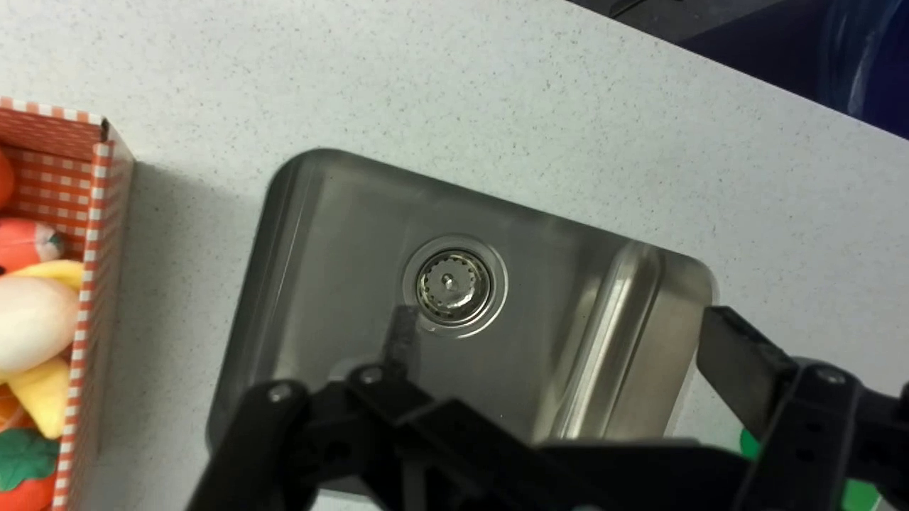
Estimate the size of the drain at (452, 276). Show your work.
Physical span: about 8.6 cm
Endpoints: (451, 250), (455, 324)
Apparent span = sqrt((455 - 451)^2 + (324 - 250)^2) = 74 px
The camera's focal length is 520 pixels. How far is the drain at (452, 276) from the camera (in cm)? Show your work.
Depth = focal length * physical span / apparent span = 520 * 8.6 / 74 = 60.4 cm
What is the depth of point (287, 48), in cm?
35.6
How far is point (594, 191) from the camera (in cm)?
41.7
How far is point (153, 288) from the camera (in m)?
0.37
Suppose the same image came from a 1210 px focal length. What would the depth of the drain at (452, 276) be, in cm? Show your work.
Depth = focal length * physical span / apparent span = 1210 * 8.6 / 74 = 140.6 cm
